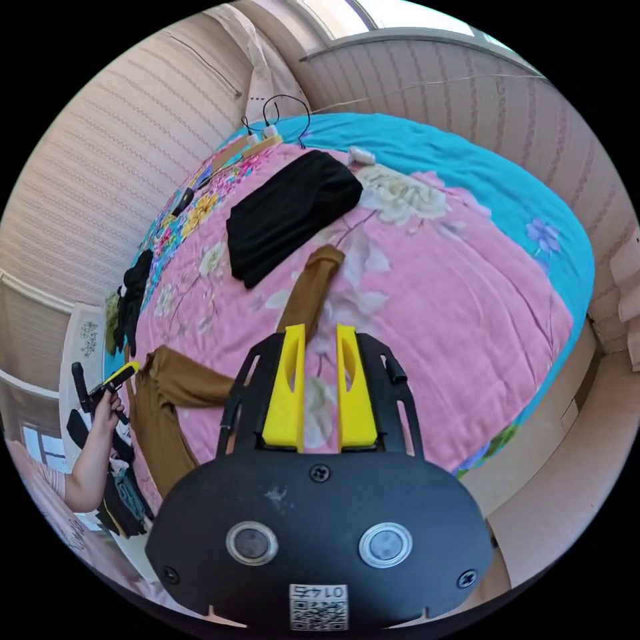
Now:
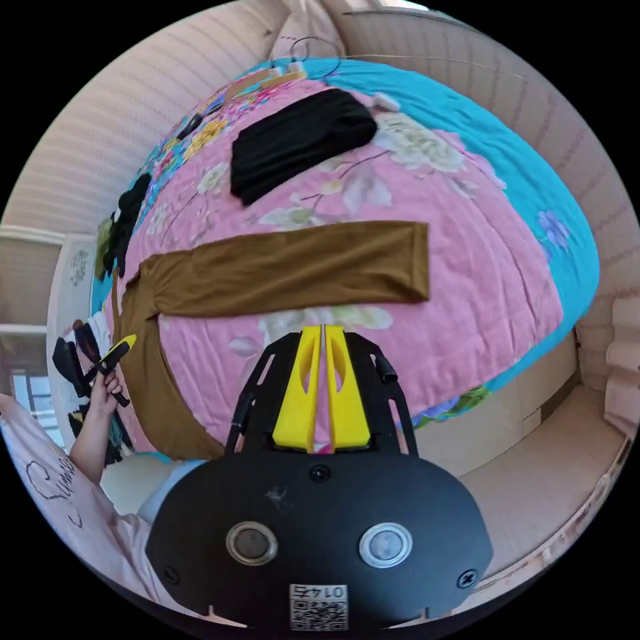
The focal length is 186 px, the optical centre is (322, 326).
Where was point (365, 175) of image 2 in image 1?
[358, 241]
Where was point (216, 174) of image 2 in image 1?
[215, 255]
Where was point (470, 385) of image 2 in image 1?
[499, 428]
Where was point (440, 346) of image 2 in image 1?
[464, 402]
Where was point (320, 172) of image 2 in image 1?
[315, 246]
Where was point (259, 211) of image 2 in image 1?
[263, 293]
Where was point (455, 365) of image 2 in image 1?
[480, 416]
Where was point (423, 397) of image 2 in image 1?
[456, 454]
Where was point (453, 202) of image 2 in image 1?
[448, 250]
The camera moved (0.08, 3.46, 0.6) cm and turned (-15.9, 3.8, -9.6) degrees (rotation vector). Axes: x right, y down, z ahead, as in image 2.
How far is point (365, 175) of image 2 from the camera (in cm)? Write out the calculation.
In image 1: (358, 241)
Lens distortion: too large to triangulate
Estimated depth ≈ 20.2 cm
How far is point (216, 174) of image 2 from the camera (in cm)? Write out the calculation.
In image 1: (215, 255)
Lens distortion: too large to triangulate
Estimated depth ≈ 30.0 cm
